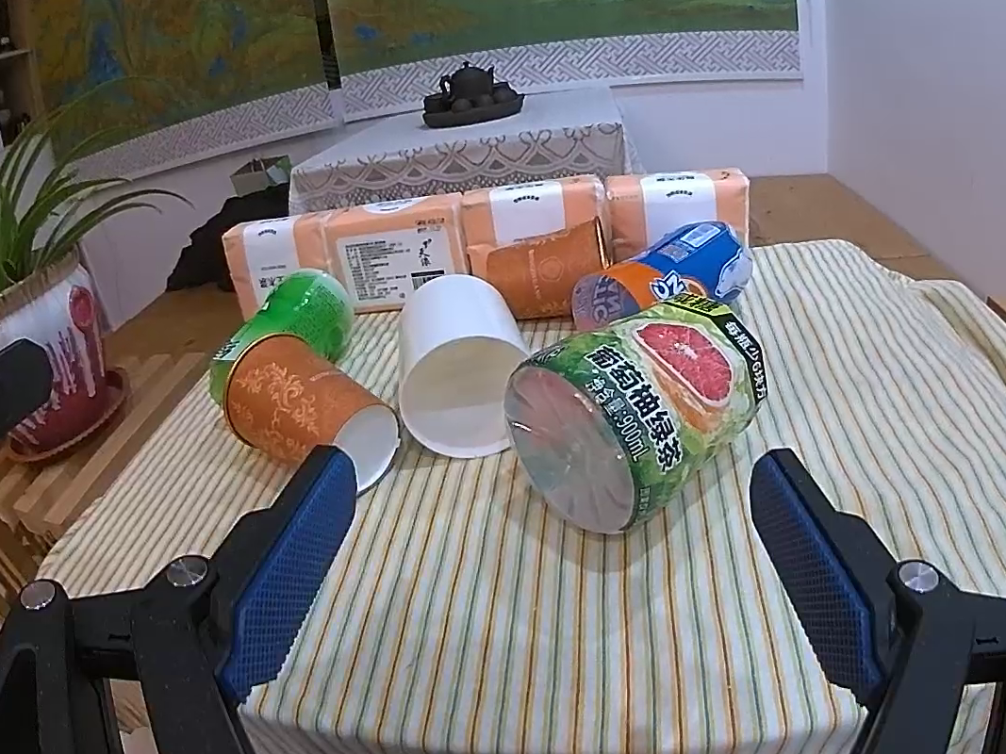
Q: Guess the length of the grapefruit-label bottle at (638, 411). Report lengths in mm. Answer in JSON.
A: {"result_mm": 123}
Q: For a two-finger grasp, how wide is the grapefruit-label bottle at (638, 411) in mm? Answer in JSON.
A: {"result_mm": 74}
Q: How far would I have to move to get from the grapefruit-label bottle at (638, 411) to the blue-label bottle at (667, 271) in a straight line in mm? Answer in JSON.
A: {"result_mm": 161}
